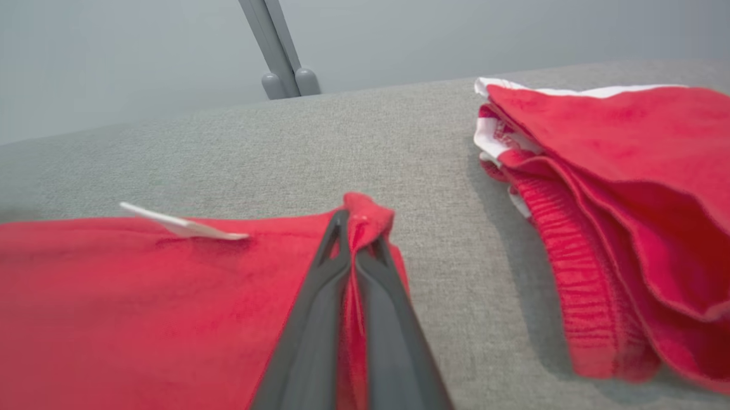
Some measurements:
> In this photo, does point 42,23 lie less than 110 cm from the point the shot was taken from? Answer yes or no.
Yes
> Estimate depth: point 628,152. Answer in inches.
Approx. 5.5 in
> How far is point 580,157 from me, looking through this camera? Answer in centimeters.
Approx. 11.4 cm
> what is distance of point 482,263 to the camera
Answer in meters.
Approx. 0.158 m
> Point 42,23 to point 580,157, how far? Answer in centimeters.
Approx. 88.2 cm
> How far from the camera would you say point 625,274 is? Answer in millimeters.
Approx. 95 mm
